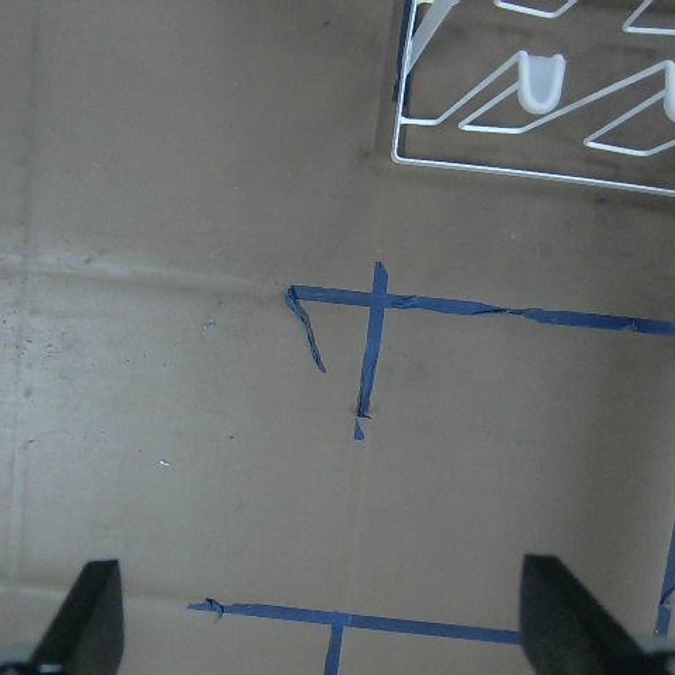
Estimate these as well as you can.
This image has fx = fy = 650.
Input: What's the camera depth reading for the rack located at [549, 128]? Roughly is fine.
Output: 17 in.
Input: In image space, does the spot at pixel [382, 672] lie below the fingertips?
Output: Yes.
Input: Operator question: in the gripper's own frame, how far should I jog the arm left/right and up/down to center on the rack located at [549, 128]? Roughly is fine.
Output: Right by 7 in; up by 7 in.
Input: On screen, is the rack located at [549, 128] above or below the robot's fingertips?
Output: Above.
